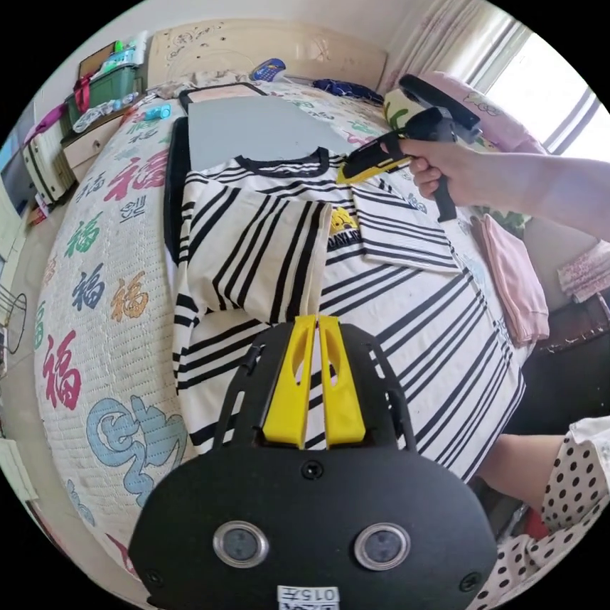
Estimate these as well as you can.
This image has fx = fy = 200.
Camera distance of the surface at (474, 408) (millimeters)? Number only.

269

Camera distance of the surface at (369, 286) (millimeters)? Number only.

314

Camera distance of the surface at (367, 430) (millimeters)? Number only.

59

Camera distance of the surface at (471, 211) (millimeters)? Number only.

637

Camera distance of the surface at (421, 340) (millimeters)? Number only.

297

